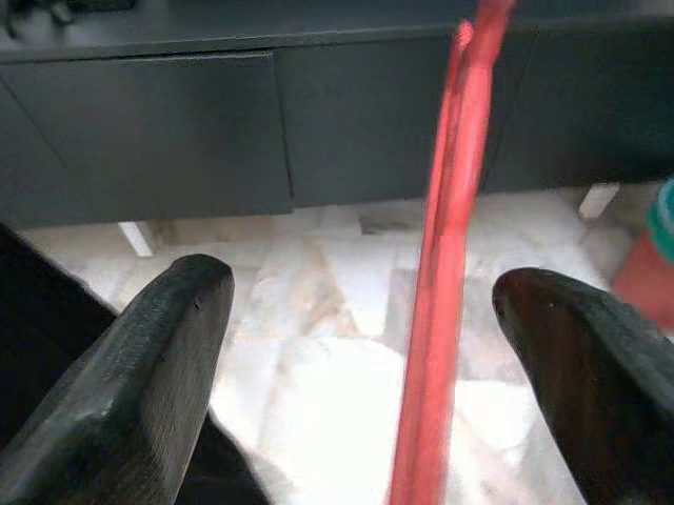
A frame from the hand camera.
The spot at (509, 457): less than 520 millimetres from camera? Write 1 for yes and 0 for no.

0

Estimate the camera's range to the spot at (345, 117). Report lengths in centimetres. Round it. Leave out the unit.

67

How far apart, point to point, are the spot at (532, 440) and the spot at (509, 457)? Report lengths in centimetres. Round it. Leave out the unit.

6

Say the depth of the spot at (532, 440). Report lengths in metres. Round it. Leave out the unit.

0.77

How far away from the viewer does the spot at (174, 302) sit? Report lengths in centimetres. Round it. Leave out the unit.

7

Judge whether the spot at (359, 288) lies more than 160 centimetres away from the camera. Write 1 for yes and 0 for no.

0

